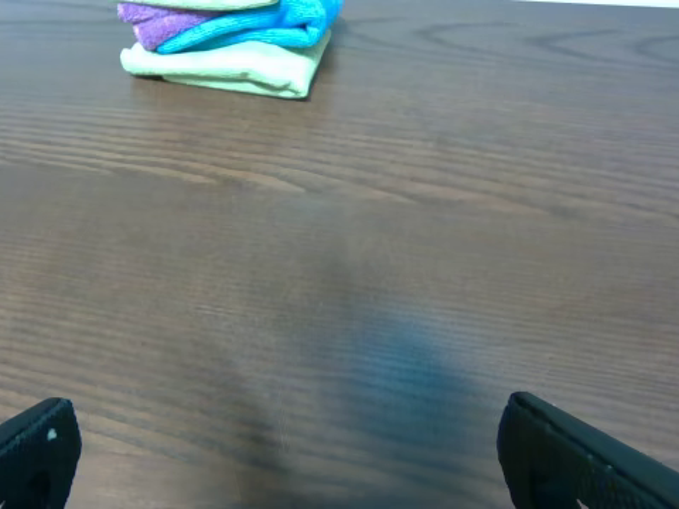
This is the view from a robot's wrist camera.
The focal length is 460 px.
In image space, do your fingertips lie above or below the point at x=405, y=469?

above

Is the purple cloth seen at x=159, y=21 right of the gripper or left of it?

left

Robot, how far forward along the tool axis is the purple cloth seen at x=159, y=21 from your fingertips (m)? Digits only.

0.342

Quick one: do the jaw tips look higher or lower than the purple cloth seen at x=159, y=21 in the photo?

lower

